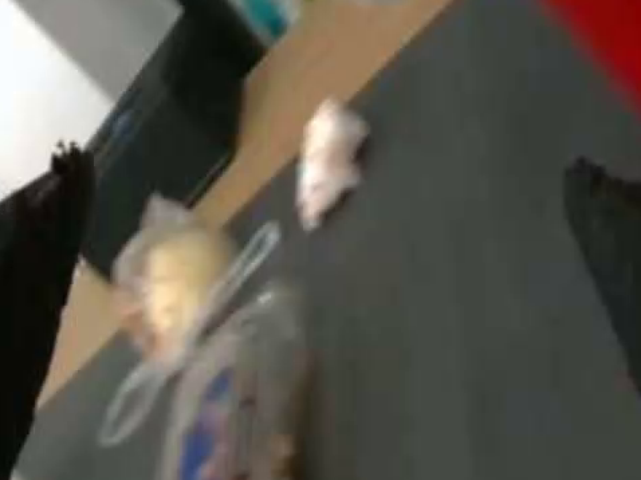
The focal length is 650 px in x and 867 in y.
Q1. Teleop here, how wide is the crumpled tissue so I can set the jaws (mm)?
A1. 44

